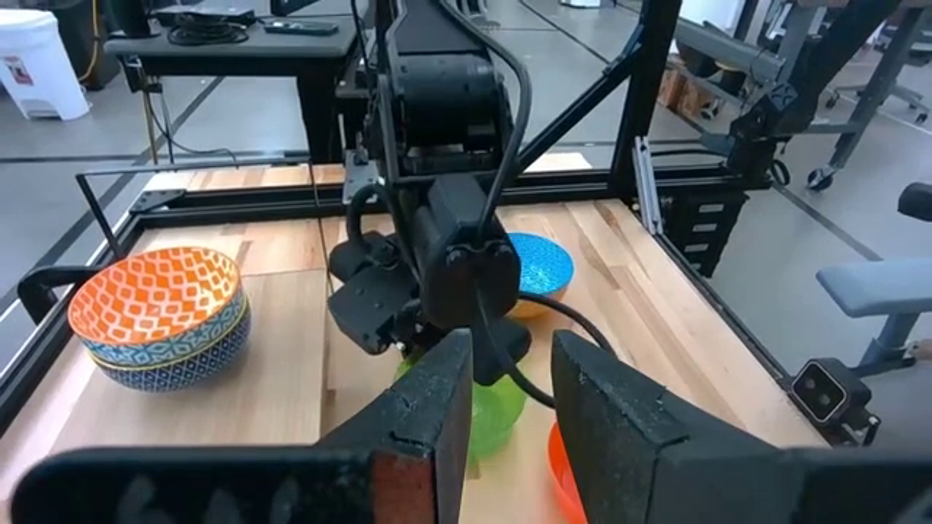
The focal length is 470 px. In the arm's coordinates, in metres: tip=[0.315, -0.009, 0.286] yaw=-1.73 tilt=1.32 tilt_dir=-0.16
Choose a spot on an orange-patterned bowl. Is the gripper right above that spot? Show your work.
Orange-patterned bowl: pixel (158, 297)
Going straight down, the gripper lands: below the image
Error right in the image ≈ -0.272 m
Error up in the image ≈ 0.230 m
Image right, in the arm's axes = (cos(yaw), sin(yaw)) = (cos(-1.73), sin(-1.73)) = (-0.159, -0.987)
Image up, in the arm's axes = (-sin(yaw), cos(yaw)) = (0.987, -0.159)
Move = error right * image right + error up * image up = -0.272 * (-0.159, -0.987) + 0.230 * (0.987, -0.159) = (0.270, 0.232) m
New position = tip + move = (0.315, -0.009) + (0.270, 0.232) = (0.585, 0.223) m
Distance to move = sqrt(0.270^2 + 0.232^2) = 0.356 m
Lined up (within 0.02 m)? 0.356 >= 0.02, so no
